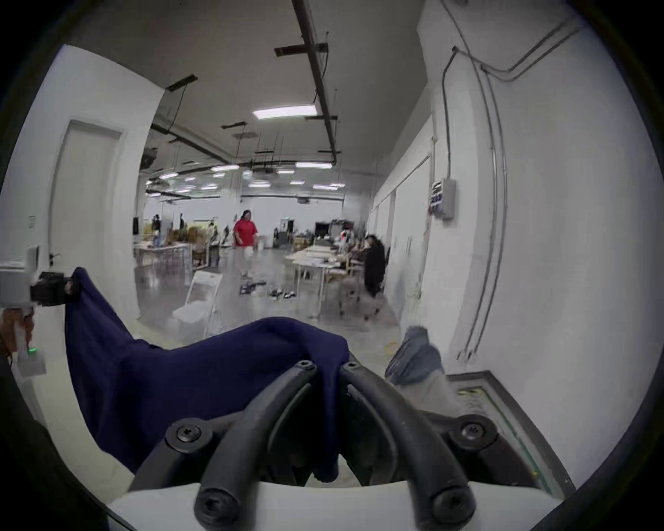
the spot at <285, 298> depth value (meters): 3.40
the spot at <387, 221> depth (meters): 3.57
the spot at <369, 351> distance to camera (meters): 2.09
